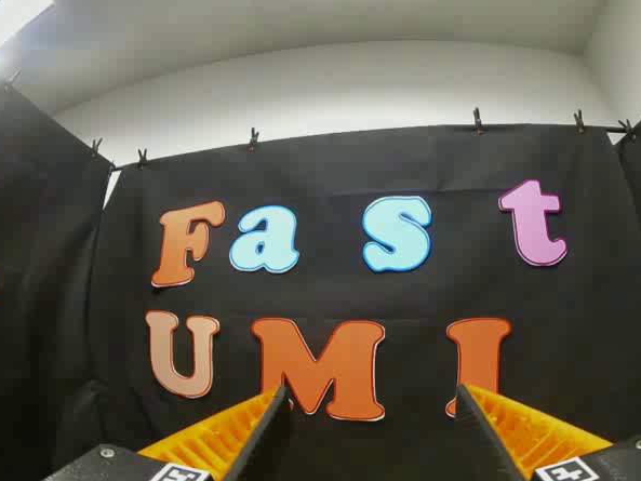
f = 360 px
Of the surface at 285,165 and the surface at 312,362, which sits deeper in the scene? Answer: the surface at 285,165
Compute the norm of the vector from the surface at 82,228 to the surface at 376,342. Answer in centimetres. Answer: 100.7 cm
Find the difference in distance from the camera, the surface at 82,228 versus the surface at 602,252. Answer in centimetres. Answer: 31.4 cm
I want to know how far the surface at 285,165 is from the surface at 602,252. Answer in centimetres. Answer: 91.4 cm
Tell me how far into the scene the surface at 376,342 sits, measured from the camera. Answer in centimetres. Answer: 73.7 cm
